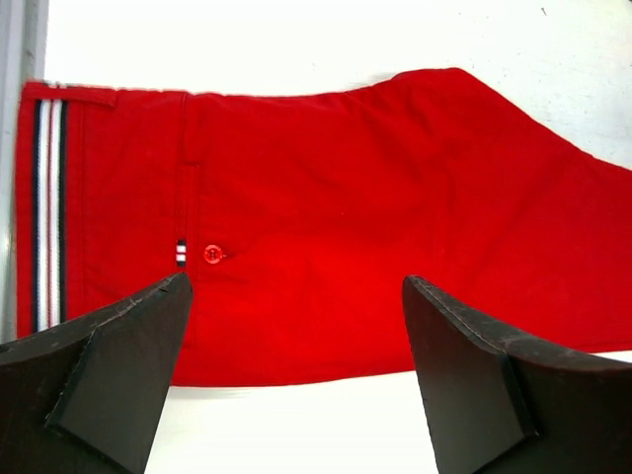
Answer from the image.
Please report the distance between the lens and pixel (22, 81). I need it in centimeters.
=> Pixel (22, 81) sits about 29.3 centimeters away.
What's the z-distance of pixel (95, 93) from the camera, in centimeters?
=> Roughly 28.1 centimeters.
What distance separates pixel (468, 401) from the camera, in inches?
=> Roughly 3.5 inches.
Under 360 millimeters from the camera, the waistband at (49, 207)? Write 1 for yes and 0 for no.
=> 1
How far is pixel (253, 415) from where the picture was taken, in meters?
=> Looks like 0.309 meters.
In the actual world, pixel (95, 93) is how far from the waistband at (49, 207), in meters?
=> Straight line: 0.090 meters.
